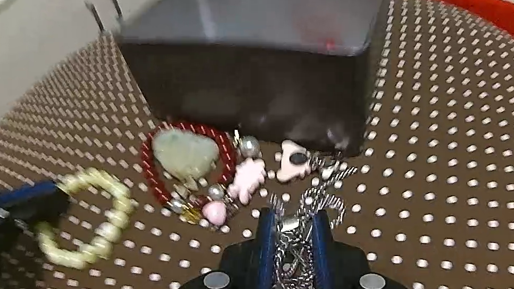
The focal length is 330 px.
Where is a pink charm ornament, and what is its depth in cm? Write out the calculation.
Pixel: (249, 178)
Opposite edges: (234, 198), (259, 159)
Size in the image = √((259 − 234)² + (198 − 159)²) = 46 px
Physical size ≈ 2.4 cm
Depth = focal length × physical size ÷ size in the image = 330 × 2.4 ÷ 46 = 17.2 cm
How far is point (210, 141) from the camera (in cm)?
18.4
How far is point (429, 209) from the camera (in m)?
0.148
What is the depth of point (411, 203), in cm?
15.2
